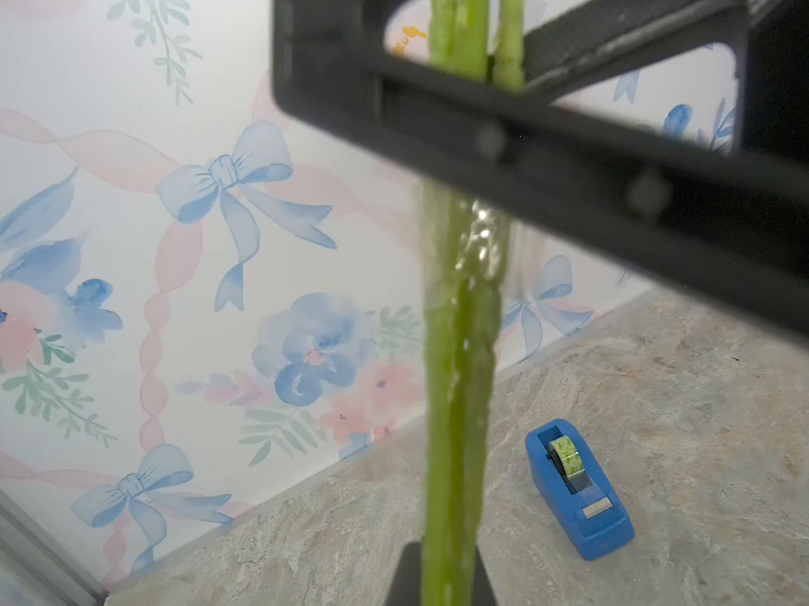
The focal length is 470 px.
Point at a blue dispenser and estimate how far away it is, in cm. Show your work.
Pixel: (579, 498)
Edges: (548, 506), (604, 473)
Apparent size = √((604 - 548)² + (506 - 473)²) = 65 px
Actual size ≈ 6.0 cm
Distance = focal length · actual size / apparent size = 470 · 6.0 / 65 = 43.4 cm
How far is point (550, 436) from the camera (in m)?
0.483
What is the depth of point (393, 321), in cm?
61.1
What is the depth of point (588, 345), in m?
0.643
